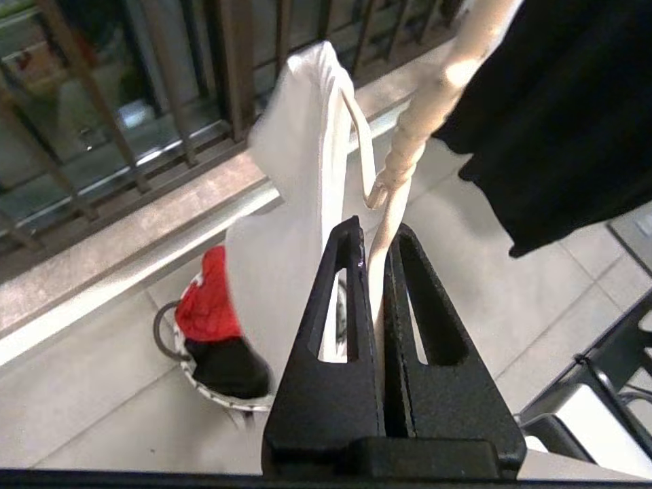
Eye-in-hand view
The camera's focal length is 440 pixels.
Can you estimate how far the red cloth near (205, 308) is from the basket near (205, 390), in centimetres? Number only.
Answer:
16.8
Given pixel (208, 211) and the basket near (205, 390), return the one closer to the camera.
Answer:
basket near (205, 390)
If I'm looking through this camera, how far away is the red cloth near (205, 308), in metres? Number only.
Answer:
0.939
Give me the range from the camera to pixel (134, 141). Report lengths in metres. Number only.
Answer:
0.978
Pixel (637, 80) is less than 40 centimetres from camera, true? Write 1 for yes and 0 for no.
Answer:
0
